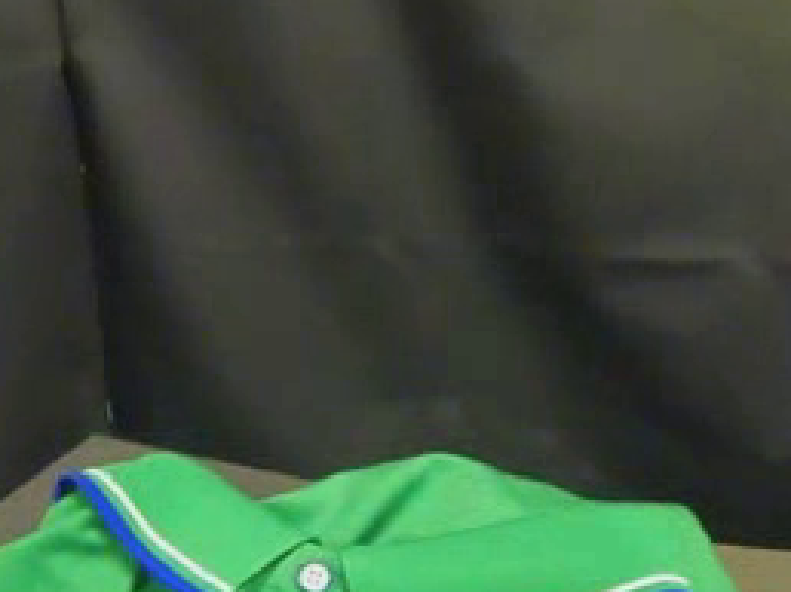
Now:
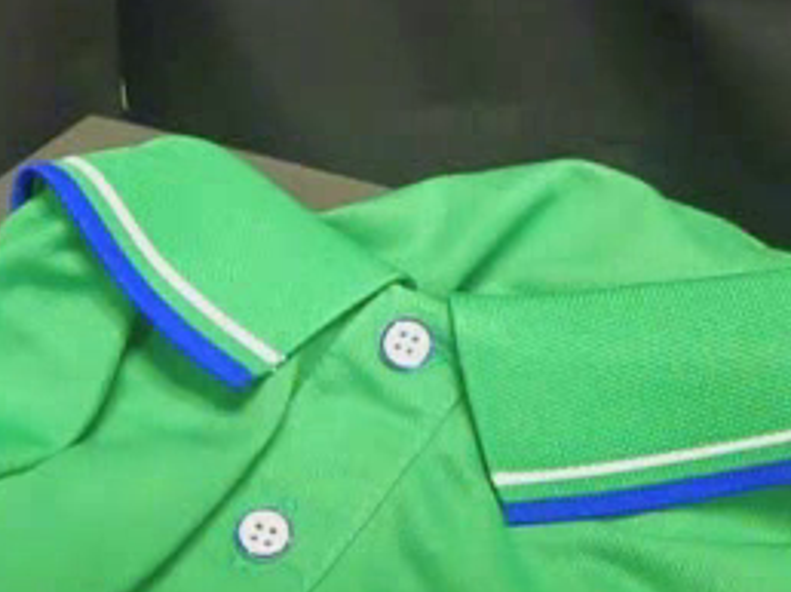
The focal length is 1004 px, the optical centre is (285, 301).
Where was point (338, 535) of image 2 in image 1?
out of view
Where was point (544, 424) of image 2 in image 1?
out of view
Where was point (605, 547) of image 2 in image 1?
out of view
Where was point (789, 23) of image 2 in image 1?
[683, 297]
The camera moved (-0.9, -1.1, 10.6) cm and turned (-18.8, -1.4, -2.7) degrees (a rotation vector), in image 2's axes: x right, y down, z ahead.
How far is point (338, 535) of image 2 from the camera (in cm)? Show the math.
Same point in image 1: out of view, so can't triangulate
Depth by eye ≈ 17.2 cm
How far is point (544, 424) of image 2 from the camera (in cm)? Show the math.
Same point in image 1: out of view, so can't triangulate
Depth by eye ≈ 17.9 cm
